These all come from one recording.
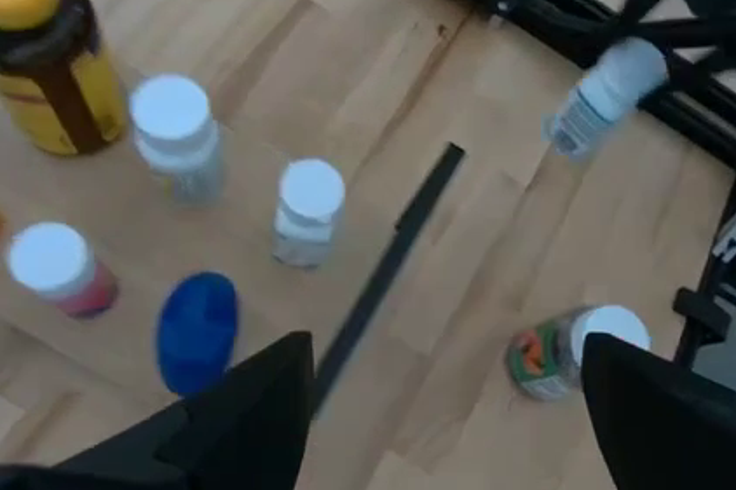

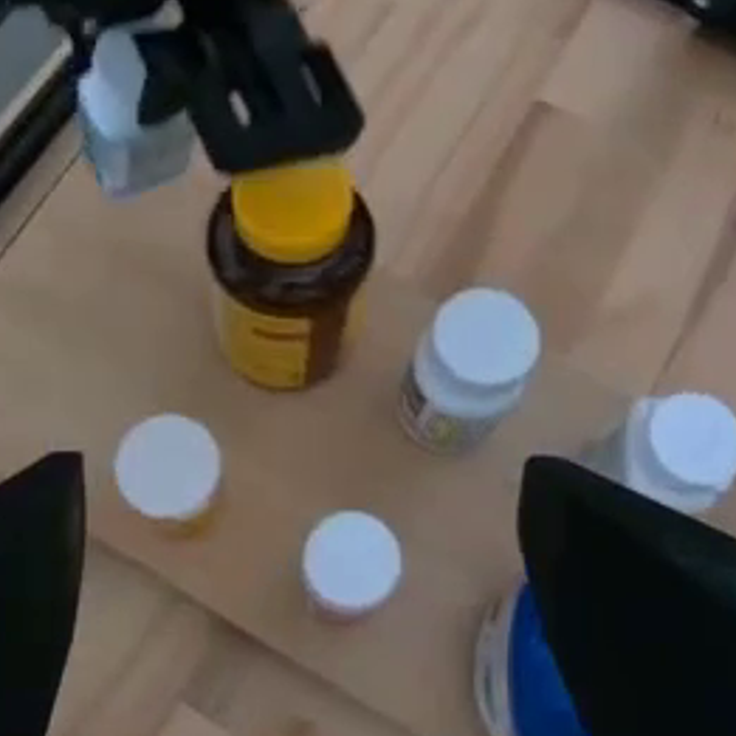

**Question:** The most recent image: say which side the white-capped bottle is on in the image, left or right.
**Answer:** Right.

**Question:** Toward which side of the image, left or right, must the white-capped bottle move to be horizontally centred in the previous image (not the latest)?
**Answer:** Right.

